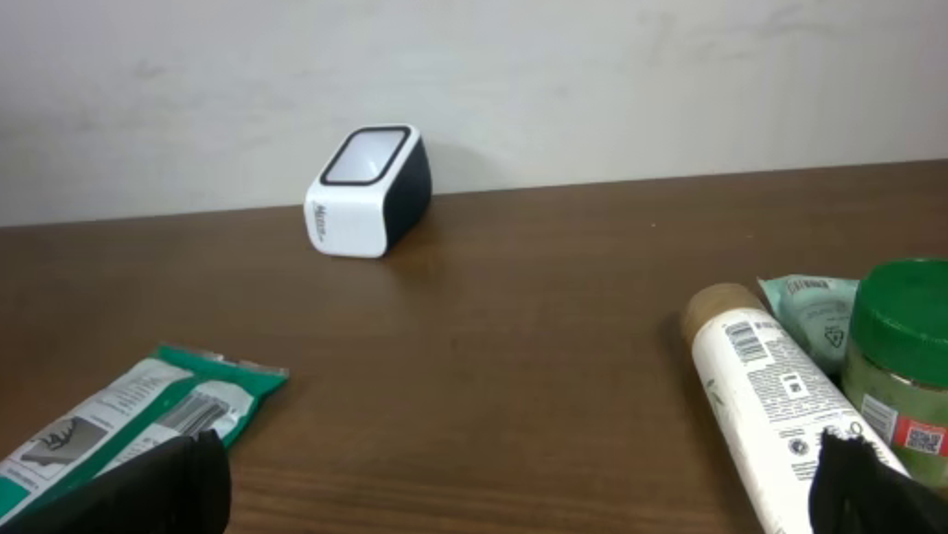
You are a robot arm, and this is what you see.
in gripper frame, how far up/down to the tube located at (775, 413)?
down by 3.8 inches
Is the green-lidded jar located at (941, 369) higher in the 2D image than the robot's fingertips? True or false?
true
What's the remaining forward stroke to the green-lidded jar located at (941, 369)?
4.8 inches
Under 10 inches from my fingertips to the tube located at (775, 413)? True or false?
true
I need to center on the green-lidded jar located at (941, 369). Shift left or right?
right
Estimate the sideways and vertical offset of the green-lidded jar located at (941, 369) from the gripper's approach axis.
right by 6.8 inches, down by 2.6 inches
